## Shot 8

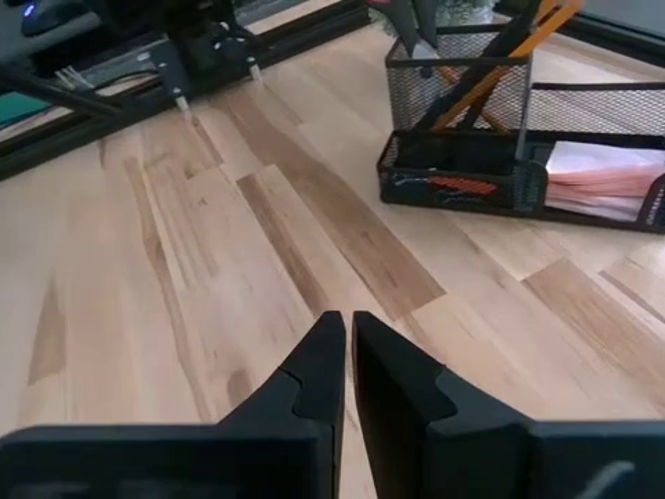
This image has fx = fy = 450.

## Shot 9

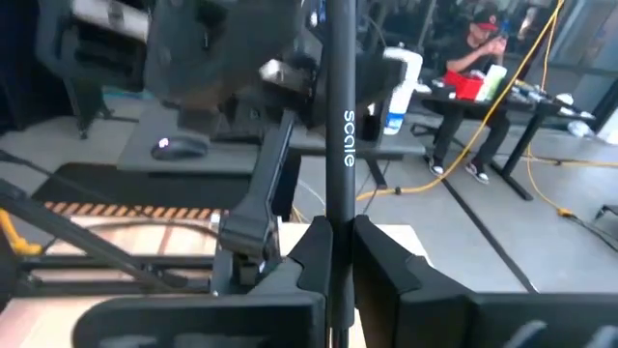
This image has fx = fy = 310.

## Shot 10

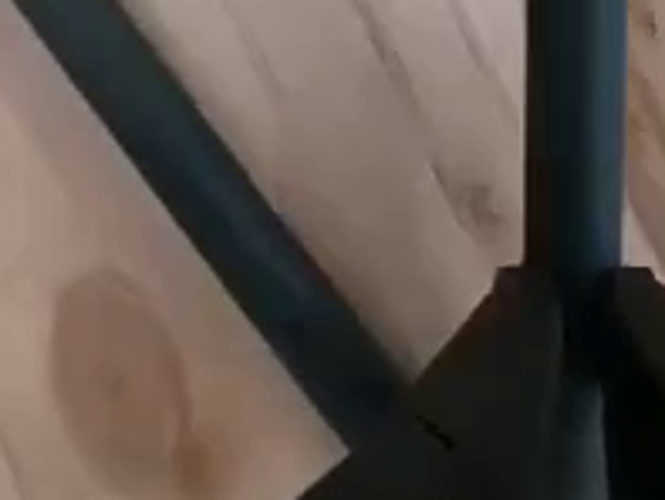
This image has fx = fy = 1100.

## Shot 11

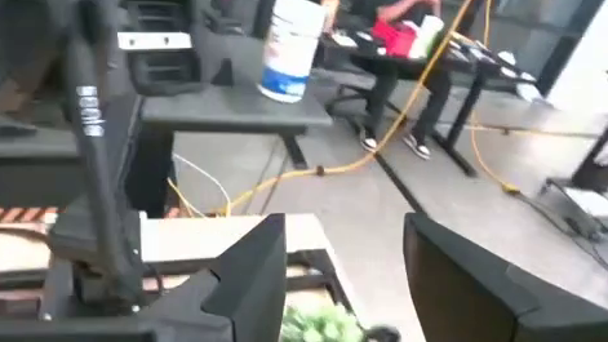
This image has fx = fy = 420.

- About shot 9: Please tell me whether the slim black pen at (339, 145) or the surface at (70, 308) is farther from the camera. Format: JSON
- {"result": "surface at (70, 308)"}
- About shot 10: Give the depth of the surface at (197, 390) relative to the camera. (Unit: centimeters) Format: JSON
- {"result_cm": 13.7}
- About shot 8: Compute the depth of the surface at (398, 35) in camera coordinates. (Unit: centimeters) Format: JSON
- {"result_cm": 36.1}
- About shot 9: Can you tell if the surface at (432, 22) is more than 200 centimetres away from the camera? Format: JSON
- {"result": true}
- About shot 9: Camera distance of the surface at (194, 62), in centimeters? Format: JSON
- {"result_cm": 13.7}
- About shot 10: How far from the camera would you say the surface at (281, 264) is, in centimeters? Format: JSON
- {"result_cm": 12.8}
